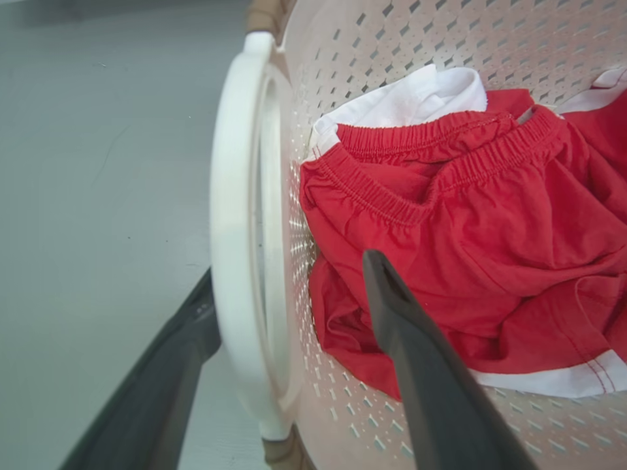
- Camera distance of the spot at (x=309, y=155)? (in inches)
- ~7.4 in.
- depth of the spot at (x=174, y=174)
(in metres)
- ~0.231 m.
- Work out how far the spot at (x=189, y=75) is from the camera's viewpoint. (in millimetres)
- ~231 mm.
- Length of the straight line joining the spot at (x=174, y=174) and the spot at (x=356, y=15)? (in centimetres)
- ~15.9 cm.
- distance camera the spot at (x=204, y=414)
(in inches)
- ~9.2 in.
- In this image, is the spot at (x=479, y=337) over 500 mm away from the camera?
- No.
